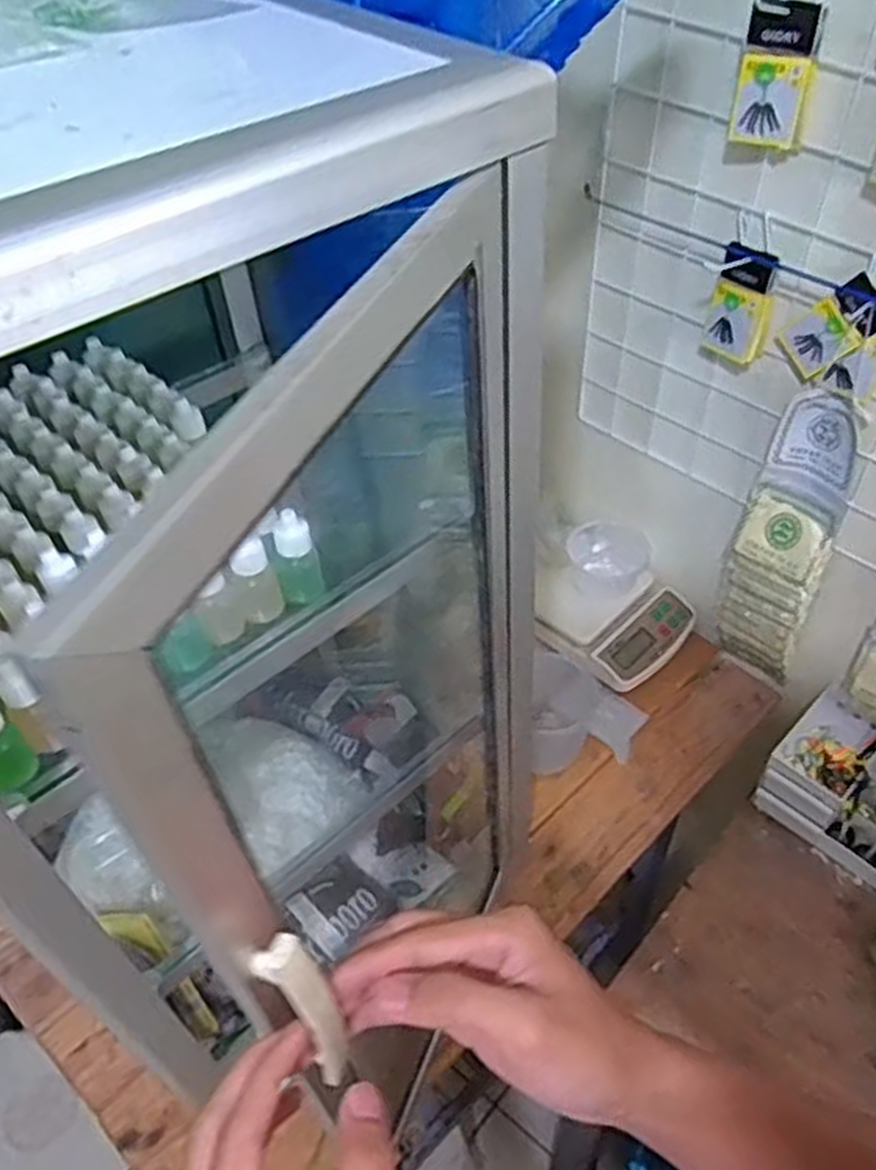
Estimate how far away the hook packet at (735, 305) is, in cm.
79.8
